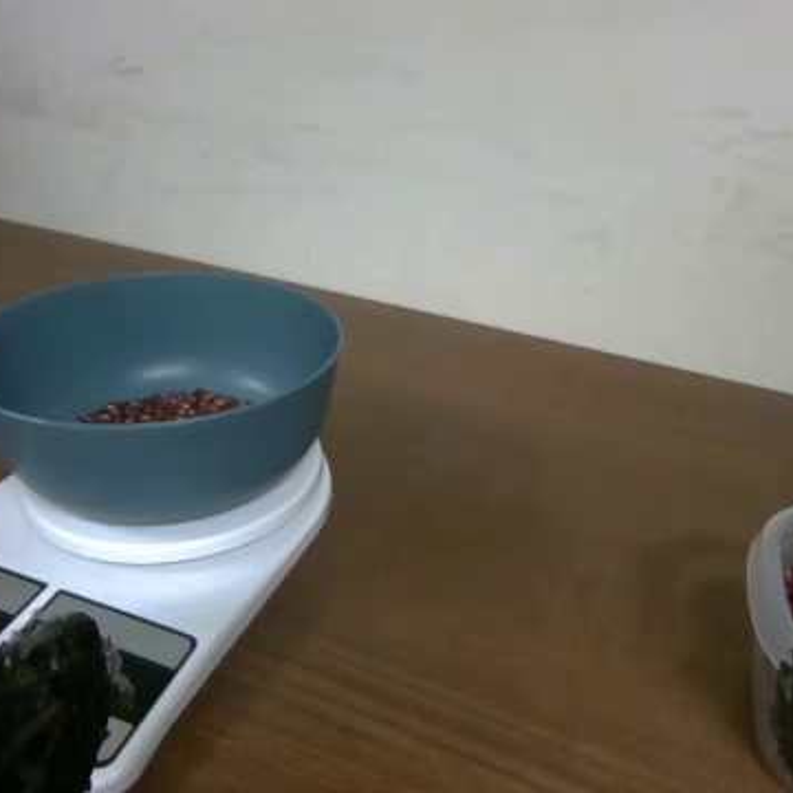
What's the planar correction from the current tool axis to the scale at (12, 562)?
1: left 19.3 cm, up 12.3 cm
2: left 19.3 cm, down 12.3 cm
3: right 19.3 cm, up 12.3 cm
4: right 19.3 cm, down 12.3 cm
2
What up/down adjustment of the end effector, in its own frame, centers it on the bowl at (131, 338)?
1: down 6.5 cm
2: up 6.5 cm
1
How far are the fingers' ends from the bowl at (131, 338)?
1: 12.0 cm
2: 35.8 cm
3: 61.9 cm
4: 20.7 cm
2
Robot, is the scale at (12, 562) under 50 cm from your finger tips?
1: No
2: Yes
2
